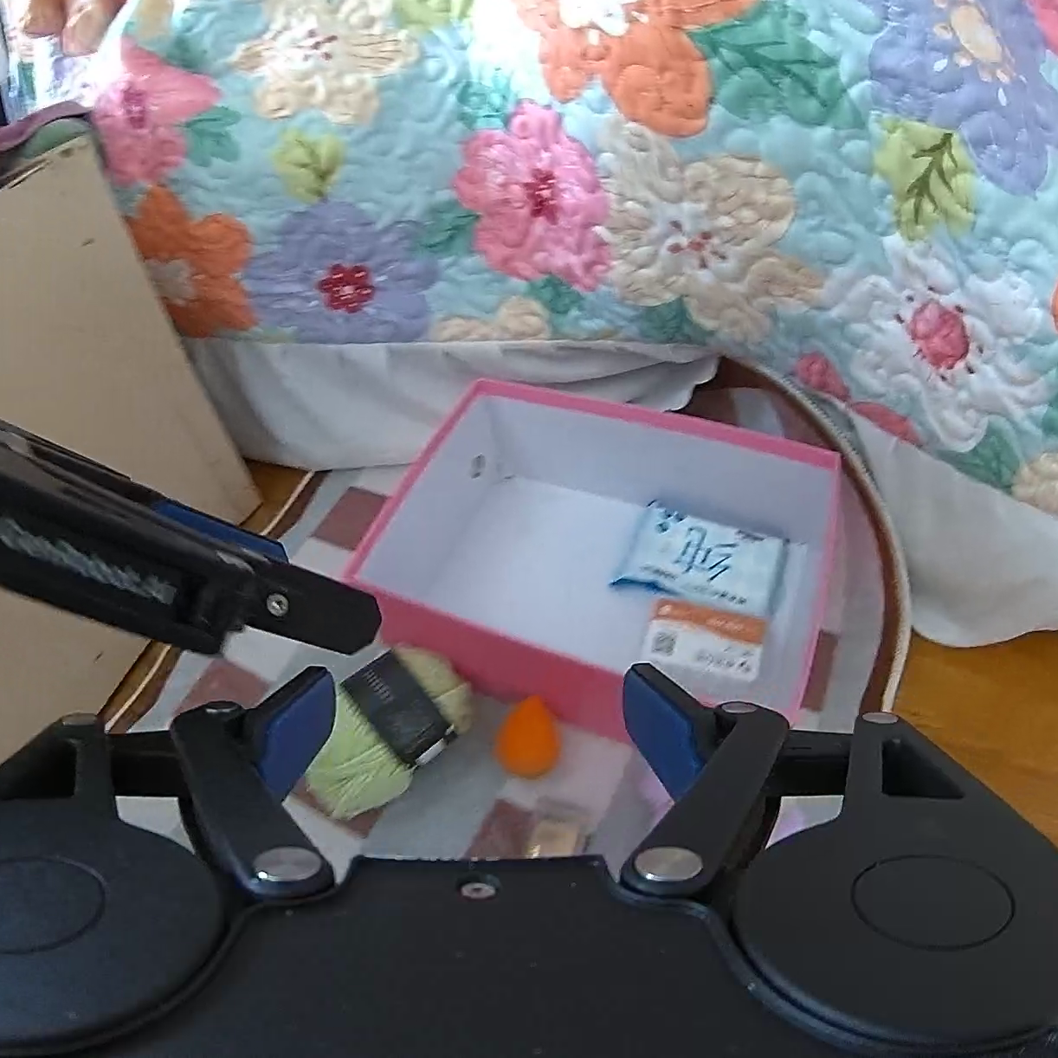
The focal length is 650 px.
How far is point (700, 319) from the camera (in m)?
0.41
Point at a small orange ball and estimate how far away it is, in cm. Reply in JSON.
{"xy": [525, 743], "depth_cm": 38.1}
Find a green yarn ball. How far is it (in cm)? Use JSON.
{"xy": [357, 774], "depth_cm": 35.6}
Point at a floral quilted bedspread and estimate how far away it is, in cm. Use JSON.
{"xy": [886, 169], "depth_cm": 23.5}
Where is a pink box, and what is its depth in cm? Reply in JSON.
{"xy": [492, 559], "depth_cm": 51.3}
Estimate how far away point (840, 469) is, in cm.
38.0
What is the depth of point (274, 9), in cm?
36.6
